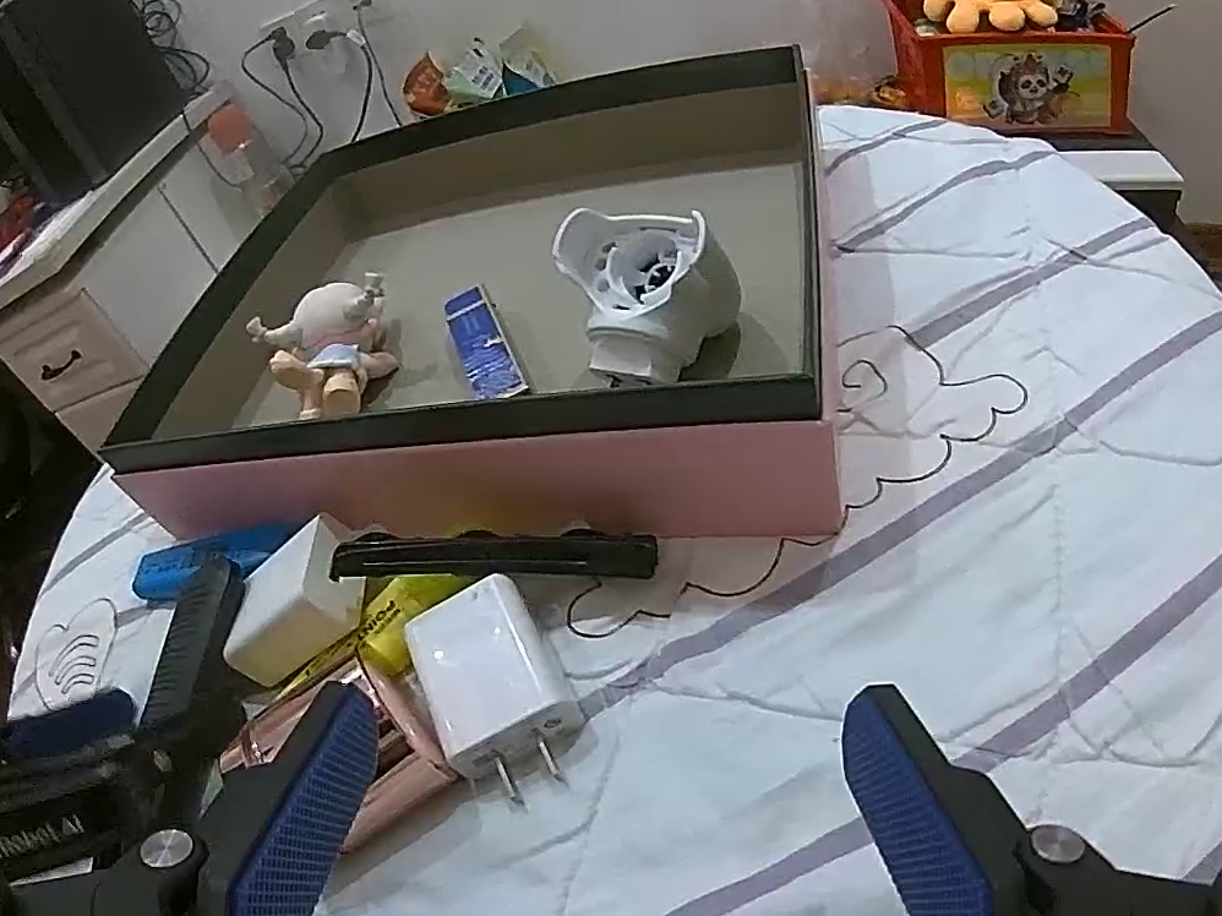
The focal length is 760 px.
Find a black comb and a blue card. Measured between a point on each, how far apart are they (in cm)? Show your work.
Black comb: at (498, 557), depth ~ 21.9 cm
Blue card: at (486, 341), depth ~ 28.2 cm
Gap across the image ~ 7.9 cm
Depth gap = 28.2 - 21.9 = 6.3 cm
Total distance = sqrt(gap across the image**2 + depth gap**2) = sqrt(7.9**2 + 6.3**2) = 10.1 cm
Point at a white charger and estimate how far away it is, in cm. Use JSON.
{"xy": [492, 674], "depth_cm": 19.5}
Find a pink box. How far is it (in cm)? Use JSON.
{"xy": [498, 483], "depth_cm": 22.0}
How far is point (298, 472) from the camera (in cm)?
23.8
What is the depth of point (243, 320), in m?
0.34
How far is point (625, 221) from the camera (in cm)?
24.6
